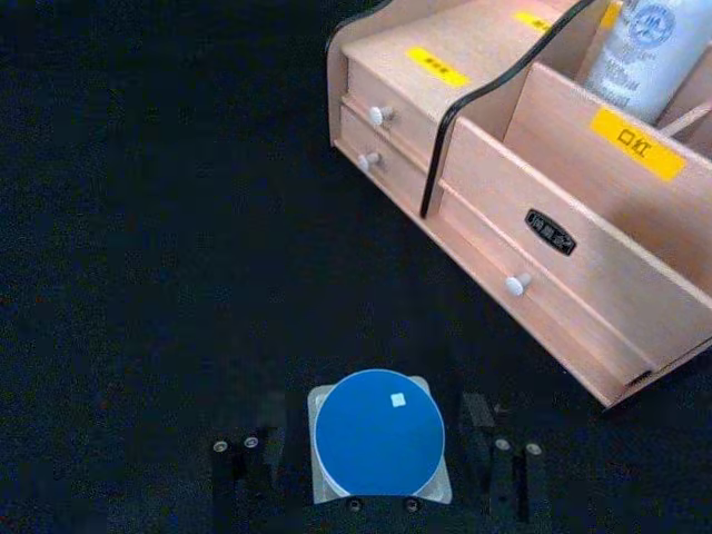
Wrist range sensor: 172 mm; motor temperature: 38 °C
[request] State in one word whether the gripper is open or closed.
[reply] Open
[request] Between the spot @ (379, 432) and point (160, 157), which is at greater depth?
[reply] point (160, 157)
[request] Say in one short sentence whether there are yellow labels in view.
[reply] Yes, there are yellow labels in view.
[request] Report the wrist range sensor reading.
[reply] 172 mm
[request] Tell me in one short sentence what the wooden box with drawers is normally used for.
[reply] It is used for storing and organizing small items.
